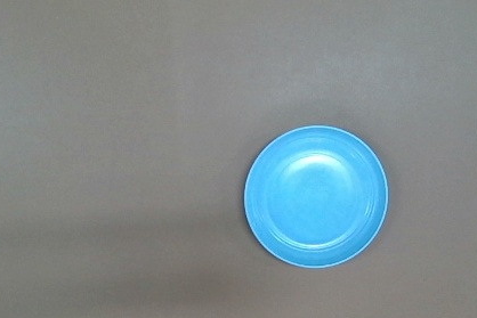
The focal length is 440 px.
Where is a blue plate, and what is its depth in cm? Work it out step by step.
Position in the image: (315, 195)
Edge pixels: (244, 196), (387, 196)
Apparent size = 387 - 244 = 143 px
Actual size ~ 19.7 cm
Depth = focal length * actual size / apparent size = 440 * 19.7 / 143 = 60.6 cm
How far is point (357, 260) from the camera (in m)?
0.649
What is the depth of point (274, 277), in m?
0.653
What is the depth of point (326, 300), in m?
0.660
